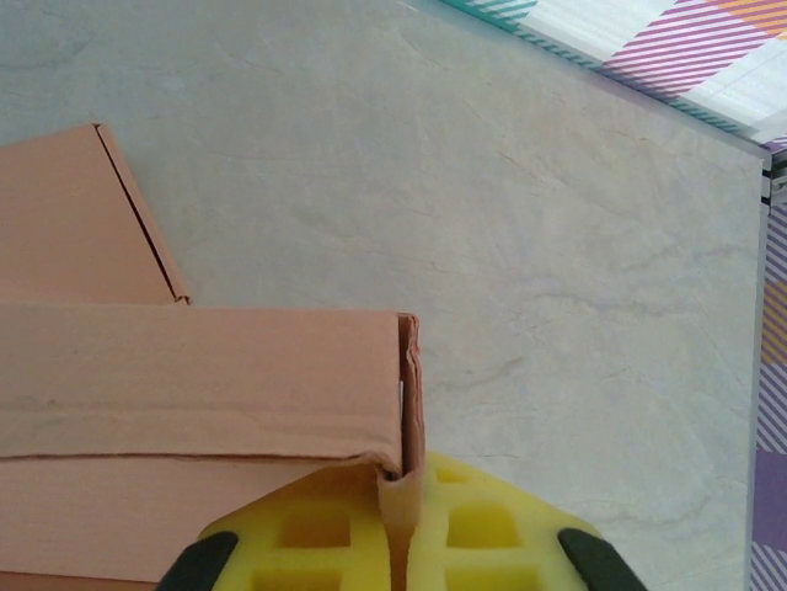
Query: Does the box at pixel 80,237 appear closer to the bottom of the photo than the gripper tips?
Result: No
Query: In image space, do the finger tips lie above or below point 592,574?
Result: Above
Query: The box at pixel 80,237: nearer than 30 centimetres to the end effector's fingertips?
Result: Yes
